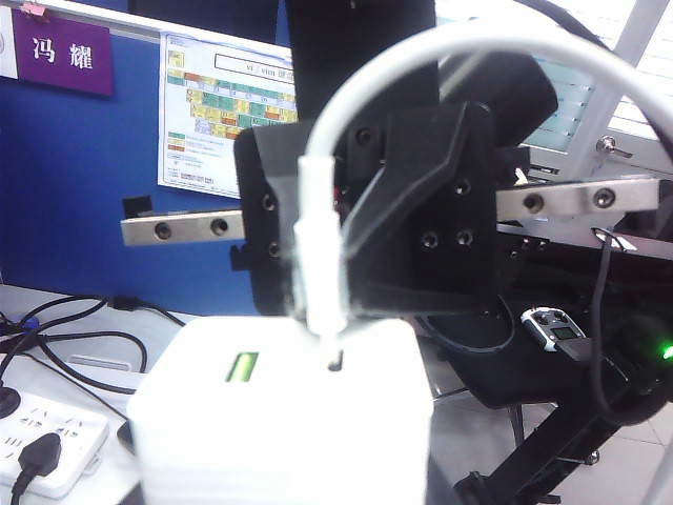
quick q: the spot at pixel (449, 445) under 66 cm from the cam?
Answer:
no
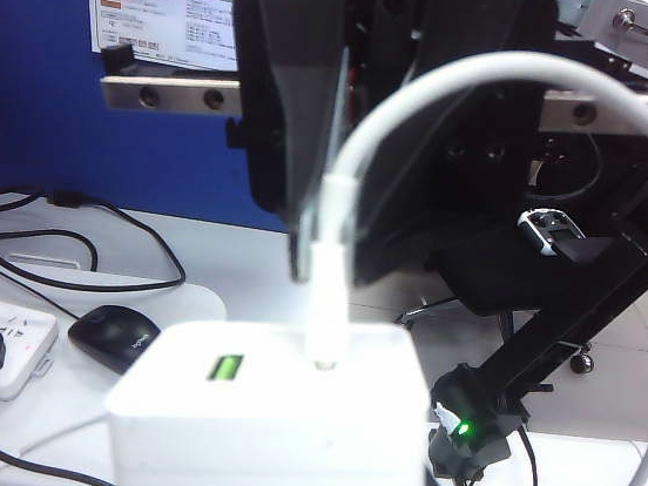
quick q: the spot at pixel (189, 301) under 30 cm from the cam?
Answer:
no
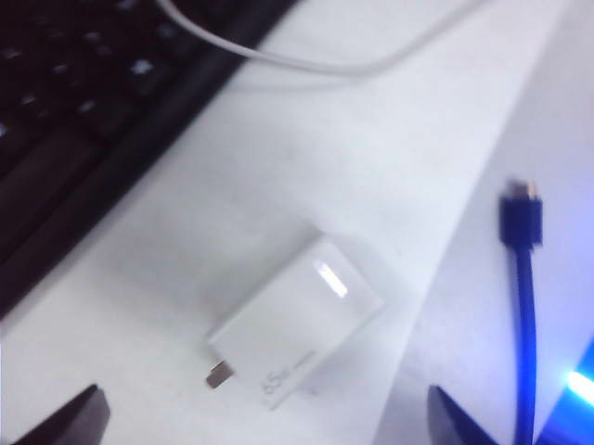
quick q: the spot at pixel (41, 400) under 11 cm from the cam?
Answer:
no
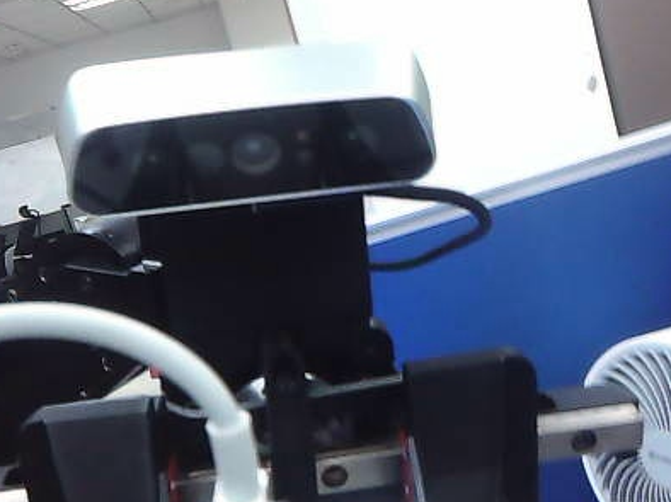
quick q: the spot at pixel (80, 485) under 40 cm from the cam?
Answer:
yes
